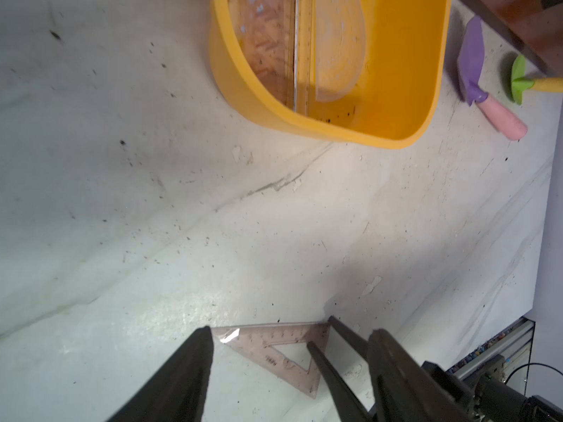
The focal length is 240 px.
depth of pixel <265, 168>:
18.4 cm
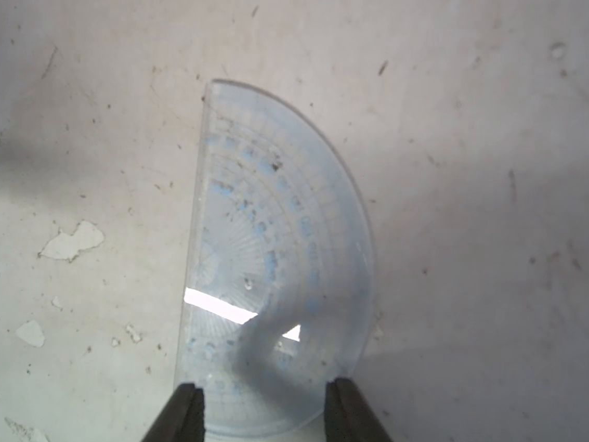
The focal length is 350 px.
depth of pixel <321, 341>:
10.2 cm
